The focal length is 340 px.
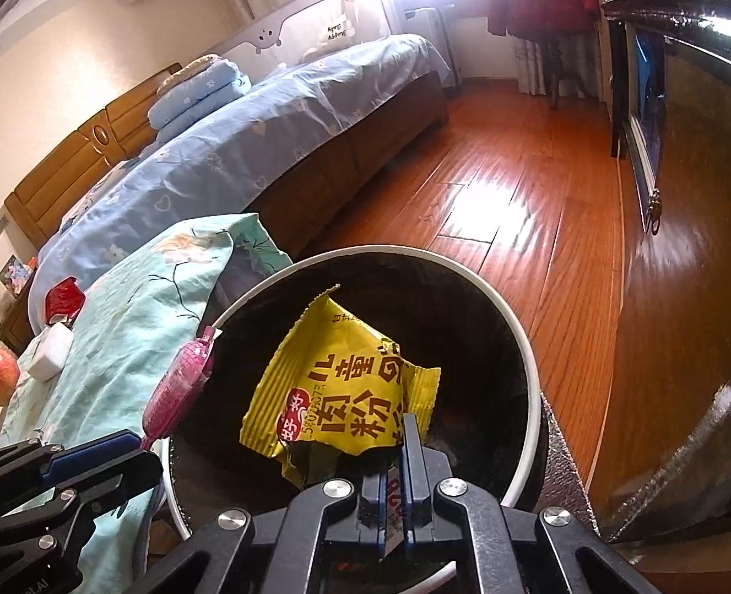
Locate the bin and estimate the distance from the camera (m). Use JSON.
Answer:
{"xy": [523, 353], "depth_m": 0.129}

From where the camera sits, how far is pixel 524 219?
0.891 metres

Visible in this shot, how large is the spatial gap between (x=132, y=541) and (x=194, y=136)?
0.802 meters

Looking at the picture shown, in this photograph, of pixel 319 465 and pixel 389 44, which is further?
pixel 389 44

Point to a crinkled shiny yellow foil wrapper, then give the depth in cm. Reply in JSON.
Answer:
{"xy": [344, 392], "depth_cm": 9.4}

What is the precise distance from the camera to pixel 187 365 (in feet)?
0.411

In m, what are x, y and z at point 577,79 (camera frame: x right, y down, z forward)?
(1.207, -1.348, 1.418)

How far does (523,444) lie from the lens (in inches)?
4.17

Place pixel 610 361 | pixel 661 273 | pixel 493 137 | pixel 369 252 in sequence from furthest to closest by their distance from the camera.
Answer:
1. pixel 493 137
2. pixel 610 361
3. pixel 661 273
4. pixel 369 252

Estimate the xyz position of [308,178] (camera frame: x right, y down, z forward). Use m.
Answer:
(-0.163, -0.339, 0.922)

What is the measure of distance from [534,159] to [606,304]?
2.431 feet

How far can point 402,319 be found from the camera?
9.00 inches

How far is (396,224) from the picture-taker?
103.6cm

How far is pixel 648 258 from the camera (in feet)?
1.040

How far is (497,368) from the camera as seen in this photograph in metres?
0.157

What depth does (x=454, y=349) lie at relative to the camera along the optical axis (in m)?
0.210

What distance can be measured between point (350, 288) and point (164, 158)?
2.206 ft

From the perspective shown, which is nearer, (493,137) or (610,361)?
(610,361)

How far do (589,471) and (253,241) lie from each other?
0.616m
